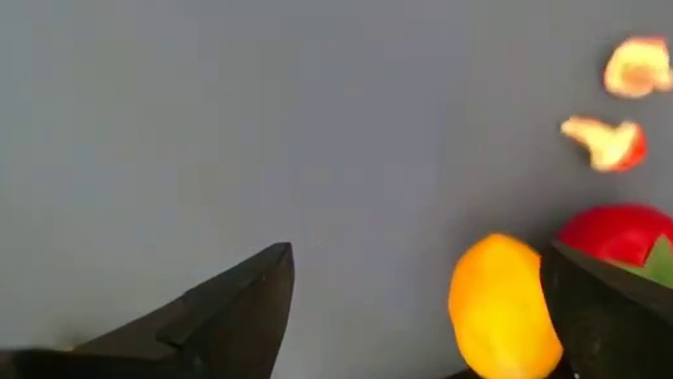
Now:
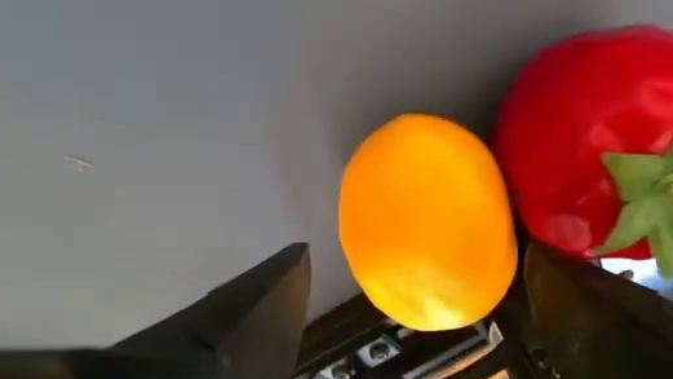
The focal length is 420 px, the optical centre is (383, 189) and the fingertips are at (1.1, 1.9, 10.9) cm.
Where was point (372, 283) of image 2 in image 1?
[465, 336]
